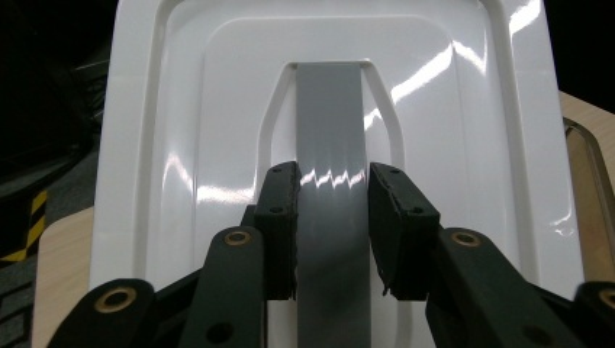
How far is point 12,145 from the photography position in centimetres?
130.7

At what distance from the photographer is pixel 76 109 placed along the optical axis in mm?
1451

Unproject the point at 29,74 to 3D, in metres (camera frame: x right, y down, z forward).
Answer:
(-1.085, -0.389, 1.221)

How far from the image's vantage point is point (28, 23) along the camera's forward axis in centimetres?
134.4

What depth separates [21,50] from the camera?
3.824ft

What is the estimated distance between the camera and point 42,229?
118.2cm

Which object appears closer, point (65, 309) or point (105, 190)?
point (105, 190)

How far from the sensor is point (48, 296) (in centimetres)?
33.8

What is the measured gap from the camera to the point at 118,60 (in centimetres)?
12.8

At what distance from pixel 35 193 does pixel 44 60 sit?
0.576m

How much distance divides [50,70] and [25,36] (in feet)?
0.515

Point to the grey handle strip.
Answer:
(329, 145)

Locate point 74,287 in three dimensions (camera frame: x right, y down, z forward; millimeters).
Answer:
(-256, 125, 343)

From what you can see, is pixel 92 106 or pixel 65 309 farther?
pixel 92 106

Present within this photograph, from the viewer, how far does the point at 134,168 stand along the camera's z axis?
10.5 cm

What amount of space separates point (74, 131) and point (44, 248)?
1322mm

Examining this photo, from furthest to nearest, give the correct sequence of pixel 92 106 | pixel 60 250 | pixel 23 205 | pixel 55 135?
pixel 92 106, pixel 55 135, pixel 23 205, pixel 60 250

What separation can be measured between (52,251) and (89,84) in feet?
6.326
